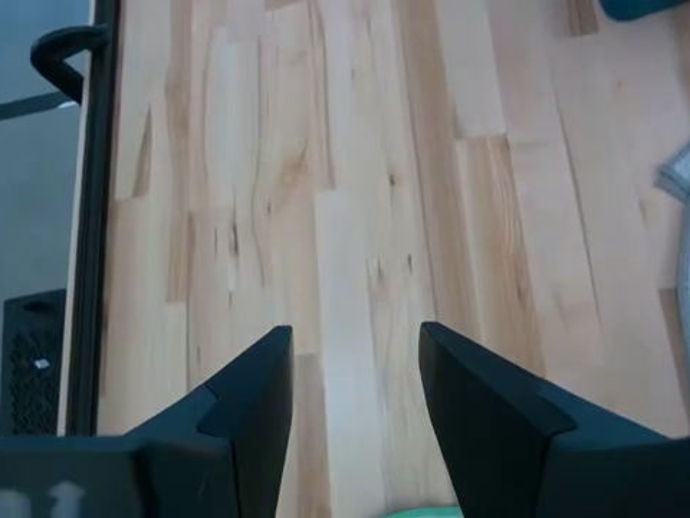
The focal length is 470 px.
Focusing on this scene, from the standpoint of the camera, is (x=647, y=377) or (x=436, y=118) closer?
(x=647, y=377)

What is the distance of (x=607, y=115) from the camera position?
0.405 meters

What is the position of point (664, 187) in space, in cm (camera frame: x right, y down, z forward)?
(25.0, -5.6, 38.2)

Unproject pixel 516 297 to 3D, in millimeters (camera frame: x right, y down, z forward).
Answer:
(138, 31, 386)

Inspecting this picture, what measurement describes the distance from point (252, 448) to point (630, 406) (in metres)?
0.372

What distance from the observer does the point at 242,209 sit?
450 mm

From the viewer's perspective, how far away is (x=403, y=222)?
1.369 ft

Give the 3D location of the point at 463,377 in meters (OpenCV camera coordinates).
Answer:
(0.020, 0.021, 0.082)

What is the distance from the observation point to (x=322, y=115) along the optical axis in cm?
45.7

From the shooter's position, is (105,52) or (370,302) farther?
(105,52)

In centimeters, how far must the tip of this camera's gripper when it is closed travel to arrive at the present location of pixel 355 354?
29.5

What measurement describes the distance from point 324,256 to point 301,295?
0.134ft

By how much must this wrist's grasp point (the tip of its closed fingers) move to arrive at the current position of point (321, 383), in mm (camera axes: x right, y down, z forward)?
(-23, 87, 288)

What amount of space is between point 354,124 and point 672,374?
327 millimetres

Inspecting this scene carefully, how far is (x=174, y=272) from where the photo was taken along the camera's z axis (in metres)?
0.448

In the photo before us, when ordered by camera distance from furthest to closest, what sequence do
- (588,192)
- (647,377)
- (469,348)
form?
(588,192) > (647,377) > (469,348)

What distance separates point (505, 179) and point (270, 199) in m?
0.212

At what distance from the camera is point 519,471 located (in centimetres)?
6.6

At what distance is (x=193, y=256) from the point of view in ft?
1.472

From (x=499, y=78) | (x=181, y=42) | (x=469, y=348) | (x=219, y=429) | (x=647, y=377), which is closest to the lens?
(x=219, y=429)

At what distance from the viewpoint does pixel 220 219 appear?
452 mm

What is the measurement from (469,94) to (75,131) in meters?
1.617

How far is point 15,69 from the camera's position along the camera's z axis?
1736 millimetres

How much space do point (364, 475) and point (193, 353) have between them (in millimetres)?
187

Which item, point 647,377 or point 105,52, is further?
point 105,52

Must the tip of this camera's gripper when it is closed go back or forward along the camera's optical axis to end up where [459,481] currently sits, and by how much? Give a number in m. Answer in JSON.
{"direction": "back", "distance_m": 0.023}

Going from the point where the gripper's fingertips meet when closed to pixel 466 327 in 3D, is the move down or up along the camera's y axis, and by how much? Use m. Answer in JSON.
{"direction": "down", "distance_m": 0.036}
